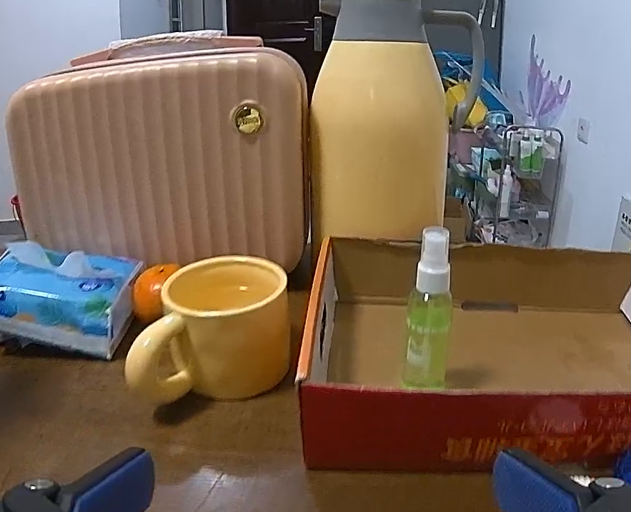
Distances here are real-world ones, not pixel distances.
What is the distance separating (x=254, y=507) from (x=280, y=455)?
4.8 cm

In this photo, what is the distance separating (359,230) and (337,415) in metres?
0.245

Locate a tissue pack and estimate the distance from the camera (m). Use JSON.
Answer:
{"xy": [60, 302], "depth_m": 0.411}

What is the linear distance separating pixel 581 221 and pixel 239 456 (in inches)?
70.40

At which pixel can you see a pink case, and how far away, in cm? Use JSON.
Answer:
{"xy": [156, 166], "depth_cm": 48.5}

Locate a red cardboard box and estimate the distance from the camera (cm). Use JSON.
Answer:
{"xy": [528, 423], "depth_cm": 28.6}

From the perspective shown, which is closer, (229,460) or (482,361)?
(229,460)

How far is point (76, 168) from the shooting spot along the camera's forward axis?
483 millimetres

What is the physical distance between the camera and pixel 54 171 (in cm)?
48.5

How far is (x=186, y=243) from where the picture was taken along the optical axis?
0.516 metres

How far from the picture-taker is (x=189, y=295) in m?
0.418

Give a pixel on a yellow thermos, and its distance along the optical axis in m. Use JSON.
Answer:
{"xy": [378, 116], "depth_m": 0.471}

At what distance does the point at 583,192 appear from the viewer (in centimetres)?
175.4

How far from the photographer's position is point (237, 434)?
1.153 feet

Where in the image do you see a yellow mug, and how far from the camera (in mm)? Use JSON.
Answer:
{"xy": [224, 338], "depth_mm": 363}

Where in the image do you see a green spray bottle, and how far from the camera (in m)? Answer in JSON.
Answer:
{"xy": [428, 316], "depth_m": 0.352}

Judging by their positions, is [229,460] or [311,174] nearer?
[229,460]

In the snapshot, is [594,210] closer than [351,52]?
No

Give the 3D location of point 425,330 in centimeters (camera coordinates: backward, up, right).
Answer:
(-35.4, -5.0, 7.4)

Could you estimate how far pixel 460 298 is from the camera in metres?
0.505

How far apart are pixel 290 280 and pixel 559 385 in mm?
287

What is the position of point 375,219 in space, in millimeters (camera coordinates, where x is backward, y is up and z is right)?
(-505, 35, 57)

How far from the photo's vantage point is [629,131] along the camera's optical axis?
140.8cm
